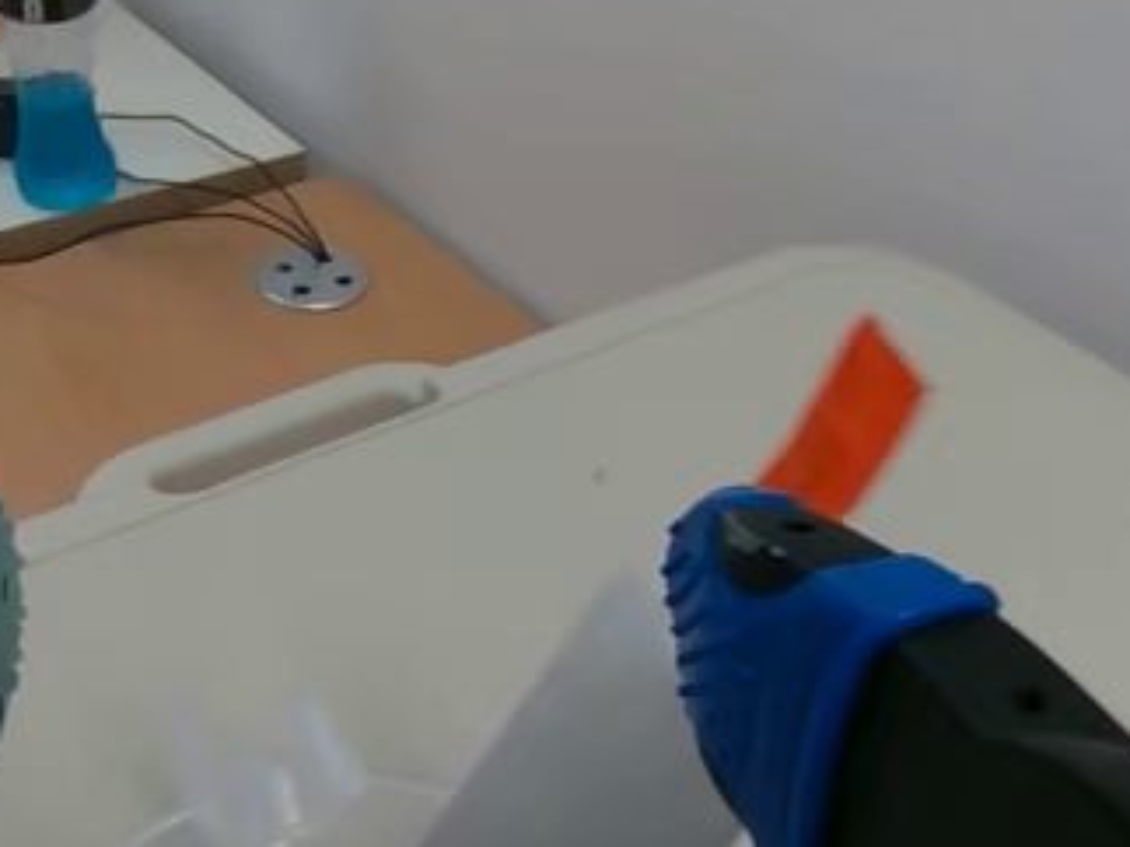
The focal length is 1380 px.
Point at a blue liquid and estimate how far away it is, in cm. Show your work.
Position in the image: (68, 166)
Endpoints: (66, 75), (66, 208)
Apparent span = 208 - 75 = 133 px
True span ≈ 8.8 cm
Depth = focal length · true span / apparent span = 1380 · 8.8 / 133 = 91.3 cm
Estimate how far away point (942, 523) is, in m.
0.435
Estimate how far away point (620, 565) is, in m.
0.409
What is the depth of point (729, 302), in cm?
52.1
